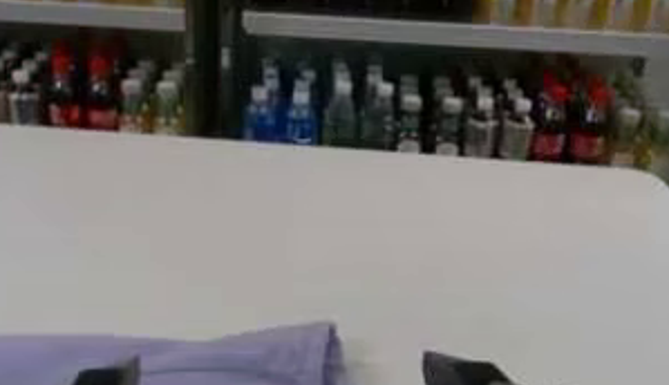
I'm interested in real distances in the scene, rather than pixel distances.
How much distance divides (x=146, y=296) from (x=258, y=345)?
0.09m

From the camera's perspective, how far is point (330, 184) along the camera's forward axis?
60.0cm

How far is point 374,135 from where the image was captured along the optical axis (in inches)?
58.44

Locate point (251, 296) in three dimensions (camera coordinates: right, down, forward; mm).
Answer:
(-51, 64, 451)

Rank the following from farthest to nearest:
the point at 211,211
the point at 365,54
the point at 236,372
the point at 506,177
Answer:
1. the point at 365,54
2. the point at 506,177
3. the point at 211,211
4. the point at 236,372

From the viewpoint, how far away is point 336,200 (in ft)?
1.89

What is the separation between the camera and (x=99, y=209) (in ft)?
1.76

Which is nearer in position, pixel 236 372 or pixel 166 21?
pixel 236 372

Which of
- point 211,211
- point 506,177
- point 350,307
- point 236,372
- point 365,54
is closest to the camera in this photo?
point 236,372

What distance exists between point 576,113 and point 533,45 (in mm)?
171

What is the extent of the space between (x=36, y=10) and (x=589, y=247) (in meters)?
1.17

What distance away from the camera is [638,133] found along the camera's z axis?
4.908ft

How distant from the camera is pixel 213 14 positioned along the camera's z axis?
4.368 feet

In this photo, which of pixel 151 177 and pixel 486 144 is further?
pixel 486 144

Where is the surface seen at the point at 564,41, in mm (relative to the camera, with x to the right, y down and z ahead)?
(420, -273, 1410)

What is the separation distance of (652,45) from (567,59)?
24.2 centimetres

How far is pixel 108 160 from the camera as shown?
1.997 ft

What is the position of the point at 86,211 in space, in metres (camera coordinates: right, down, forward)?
(-0.181, 0.014, 0.532)

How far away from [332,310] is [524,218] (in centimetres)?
20.1

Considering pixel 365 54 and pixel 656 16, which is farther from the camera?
pixel 365 54

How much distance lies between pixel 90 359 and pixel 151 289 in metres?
0.07

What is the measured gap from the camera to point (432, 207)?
578mm

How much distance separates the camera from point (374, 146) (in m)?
1.51
